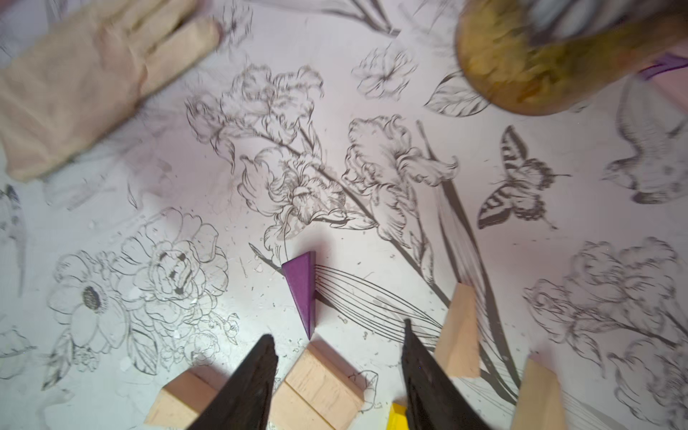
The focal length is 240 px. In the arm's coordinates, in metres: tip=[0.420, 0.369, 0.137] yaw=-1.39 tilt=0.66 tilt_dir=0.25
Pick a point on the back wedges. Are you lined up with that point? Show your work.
Back wedges: at (460, 331)
Spot straight below the gripper: (347, 300)
Error right in the picture ≈ 0.086 m
Error up in the picture ≈ -0.015 m
Picture right, in the arm's axes = (cos(yaw), sin(yaw)) = (cos(-1.39), sin(-1.39)) = (0.180, -0.984)
Picture up, in the arm's axes = (-sin(yaw), cos(yaw)) = (0.984, 0.180)
Move = error right · picture right + error up · picture up = 0.086 · (0.180, -0.984) + (-0.015) · (0.984, 0.180) = (0.001, -0.087) m
Goal = tip + move = (0.420, 0.369) + (0.001, -0.087) = (0.421, 0.282) m
Distance to move = √(0.001² + (-0.087)²) = 0.087 m
Lined up (within 0.02 m)? 0.087 ≥ 0.02, so no
